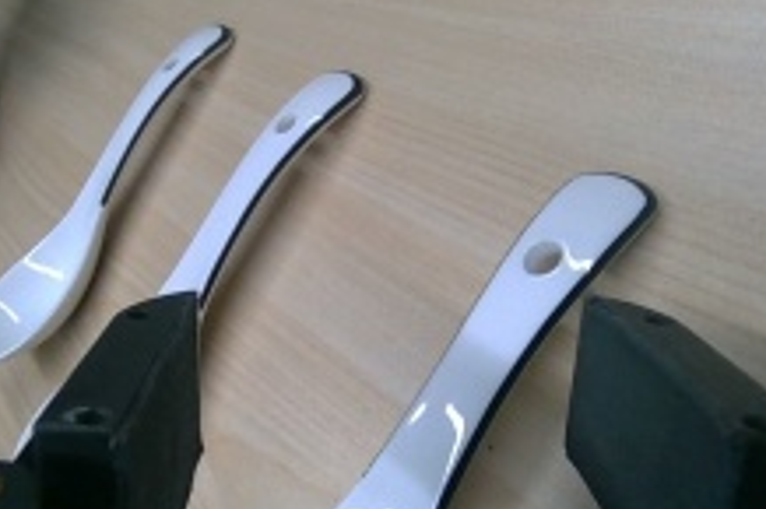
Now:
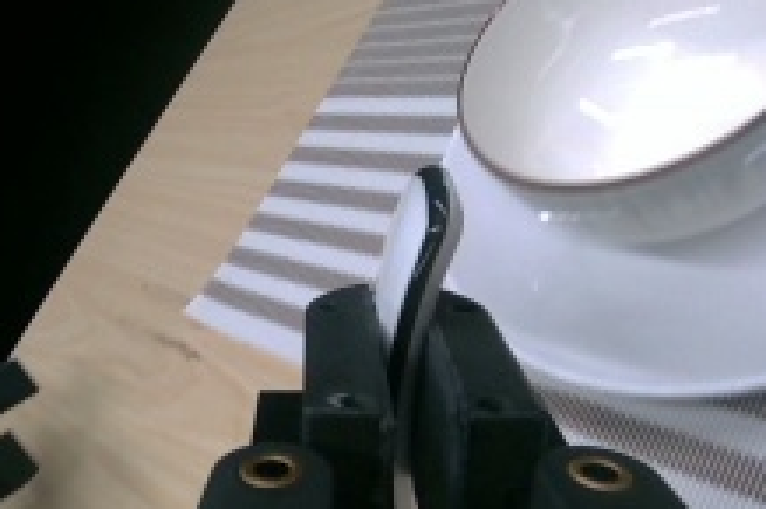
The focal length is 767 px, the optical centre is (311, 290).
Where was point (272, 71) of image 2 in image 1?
out of view
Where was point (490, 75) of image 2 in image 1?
out of view
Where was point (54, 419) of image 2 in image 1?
out of view
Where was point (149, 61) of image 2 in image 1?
out of view
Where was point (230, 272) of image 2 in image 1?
out of view
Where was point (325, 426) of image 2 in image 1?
on the gripper
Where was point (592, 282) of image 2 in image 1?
out of view
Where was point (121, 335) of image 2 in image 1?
out of view
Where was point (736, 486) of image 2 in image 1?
out of view
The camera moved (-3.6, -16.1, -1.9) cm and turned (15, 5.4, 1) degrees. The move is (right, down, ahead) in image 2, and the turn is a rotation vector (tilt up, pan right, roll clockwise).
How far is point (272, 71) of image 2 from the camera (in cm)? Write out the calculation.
In image 1: out of view, so can't triangulate
Estimated depth ≈ 51.0 cm
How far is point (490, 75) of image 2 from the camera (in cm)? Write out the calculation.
In image 1: out of view, so can't triangulate
Estimated depth ≈ 26.2 cm
